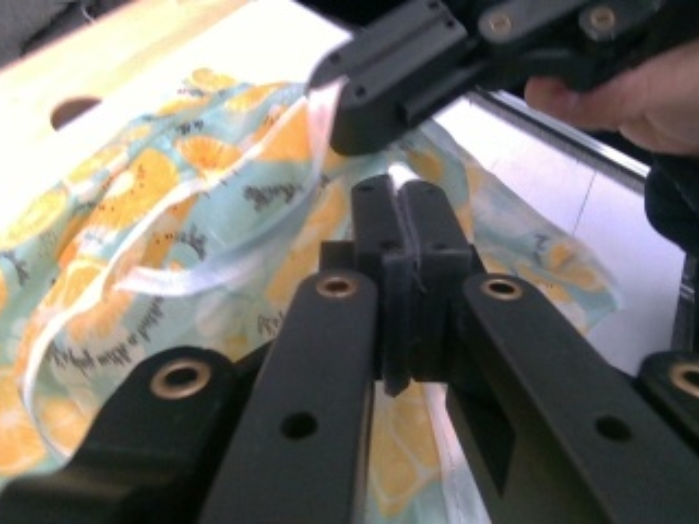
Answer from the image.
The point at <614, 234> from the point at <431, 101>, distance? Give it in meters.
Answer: roughly 0.377m
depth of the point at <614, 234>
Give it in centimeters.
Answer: I'd say 43.5cm.
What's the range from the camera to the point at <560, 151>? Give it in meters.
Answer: Estimated at 0.479m.
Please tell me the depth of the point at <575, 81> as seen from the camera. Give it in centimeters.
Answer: 13.6cm.
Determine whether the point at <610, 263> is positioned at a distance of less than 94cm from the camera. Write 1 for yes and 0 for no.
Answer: 1
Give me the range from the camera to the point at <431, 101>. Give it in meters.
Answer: It's about 0.134m away.
